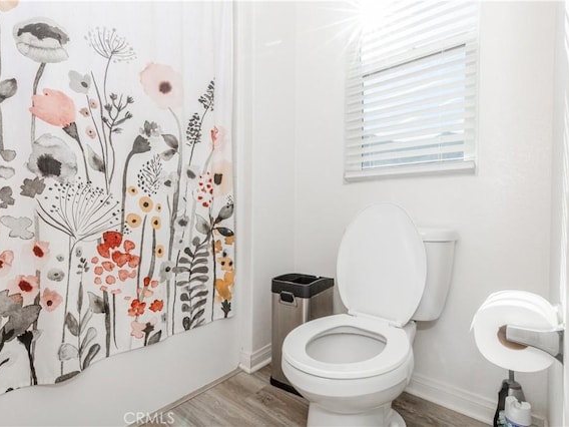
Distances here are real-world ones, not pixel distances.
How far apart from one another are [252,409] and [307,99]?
164cm

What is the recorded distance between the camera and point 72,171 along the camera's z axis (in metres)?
1.10

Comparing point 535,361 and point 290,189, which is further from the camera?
point 290,189

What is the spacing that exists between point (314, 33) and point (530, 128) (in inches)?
48.3

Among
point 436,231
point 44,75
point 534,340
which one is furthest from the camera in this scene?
point 436,231

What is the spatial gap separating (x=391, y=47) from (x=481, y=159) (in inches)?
27.7

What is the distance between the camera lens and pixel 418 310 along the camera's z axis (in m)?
1.34

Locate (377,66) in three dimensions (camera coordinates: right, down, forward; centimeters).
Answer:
(46, -74, 163)

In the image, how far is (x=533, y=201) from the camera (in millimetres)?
1221

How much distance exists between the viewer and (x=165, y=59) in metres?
1.33

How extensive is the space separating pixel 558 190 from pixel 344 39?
4.24 ft

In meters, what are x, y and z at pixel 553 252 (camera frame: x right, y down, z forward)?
(0.88, 0.13, 1.08)

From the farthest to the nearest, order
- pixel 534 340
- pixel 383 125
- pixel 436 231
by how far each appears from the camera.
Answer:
pixel 383 125 > pixel 436 231 > pixel 534 340

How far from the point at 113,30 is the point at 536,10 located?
1.57 meters

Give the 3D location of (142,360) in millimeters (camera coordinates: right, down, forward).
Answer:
(-592, 611, 1325)

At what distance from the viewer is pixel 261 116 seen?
1.75 metres

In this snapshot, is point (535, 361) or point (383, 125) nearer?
point (535, 361)

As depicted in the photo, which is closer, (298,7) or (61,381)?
(61,381)

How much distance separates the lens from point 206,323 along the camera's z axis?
1.56m

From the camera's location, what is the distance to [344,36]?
1.75m

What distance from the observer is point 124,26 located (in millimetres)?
1207

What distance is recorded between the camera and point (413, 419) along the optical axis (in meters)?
1.35

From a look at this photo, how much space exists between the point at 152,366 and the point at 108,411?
21 centimetres
